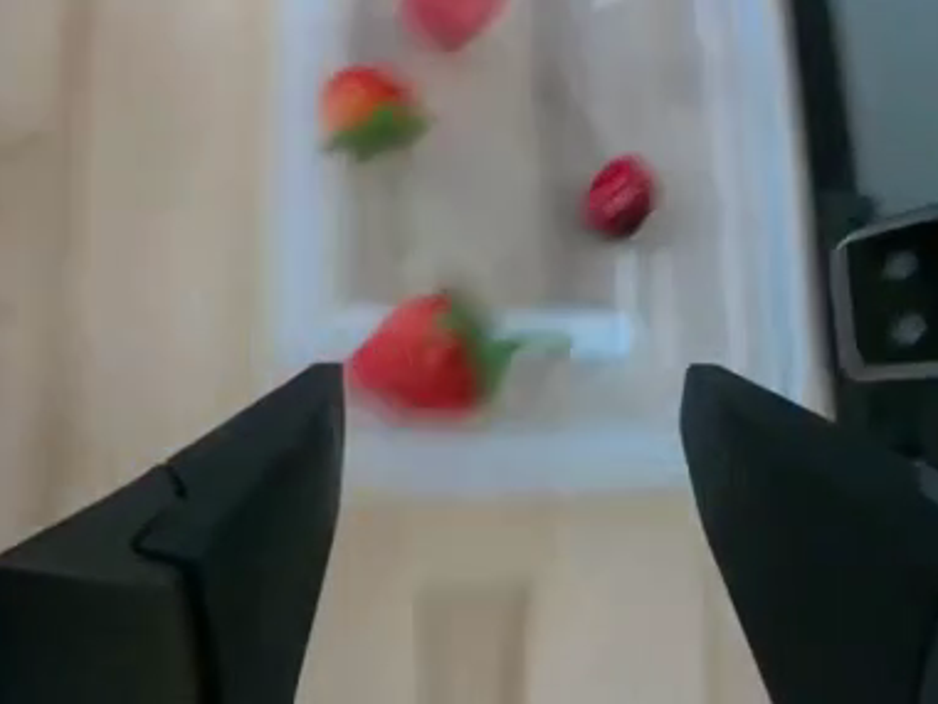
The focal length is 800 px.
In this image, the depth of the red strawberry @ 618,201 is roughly twenty-two centimetres.
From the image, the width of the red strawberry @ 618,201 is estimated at two centimetres.
